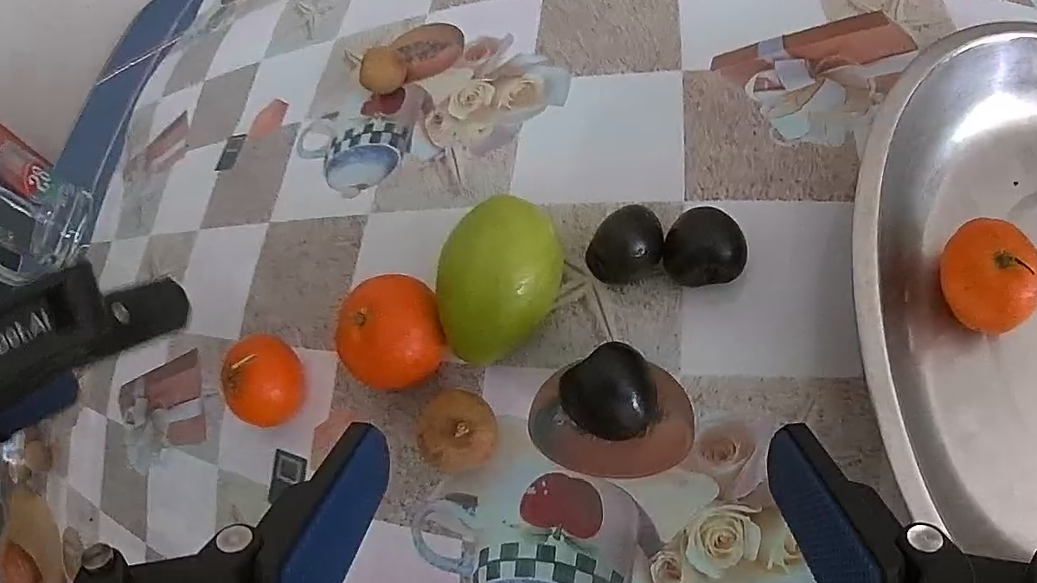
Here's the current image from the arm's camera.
Which is smaller in the real world: the green mango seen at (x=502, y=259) or the small brown fruit seen at (x=458, y=431)? small brown fruit
Ignoring left and right, is the green mango up or down from the small brown fruit seen at (x=458, y=431) in the picture? up
